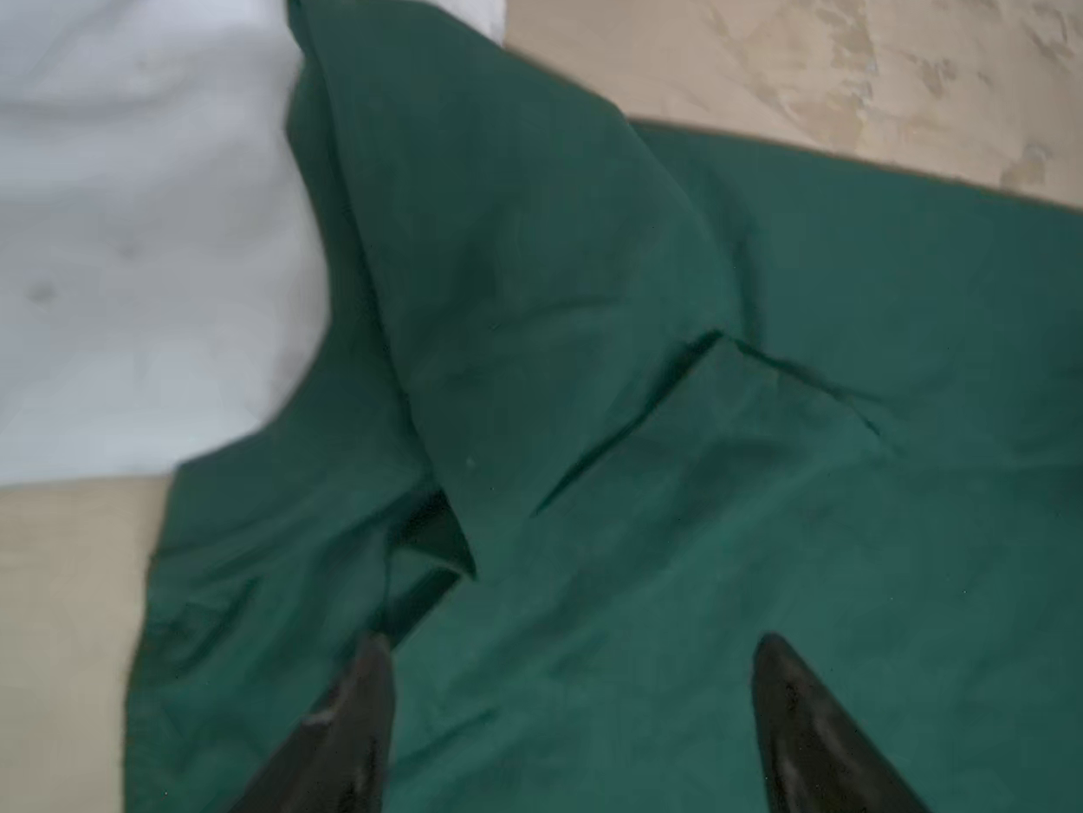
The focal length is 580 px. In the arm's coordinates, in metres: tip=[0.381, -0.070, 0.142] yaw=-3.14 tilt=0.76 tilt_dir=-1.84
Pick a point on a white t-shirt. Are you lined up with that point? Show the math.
White t-shirt: at (26, 185)
Where the gripper would land if lowered straight down: (489, 577)
Gap right in the picture: about -0.148 m
Gap up in the picture: about 0.112 m
Picture right, in the arm's axes = (cos(yaw), sin(yaw)) = (cos(-3.14), sin(-3.14)) = (-1.000, -0.002)
Picture up, in the arm's axes = (-sin(yaw), cos(yaw)) = (0.002, -1.000)
Move = gap right * picture right + gap up * picture up = -0.148 * (-1.000, -0.002) + 0.112 * (0.002, -1.000) = (0.148, -0.112) m
New position = tip + move = (0.381, -0.070) + (0.148, -0.112) = (0.529, -0.182) m
Length of the move = sqrt(0.148^2 + (-0.112)^2) = 0.186 m
Lined up (within 0.02 m)? 0.186 >= 0.02, so no
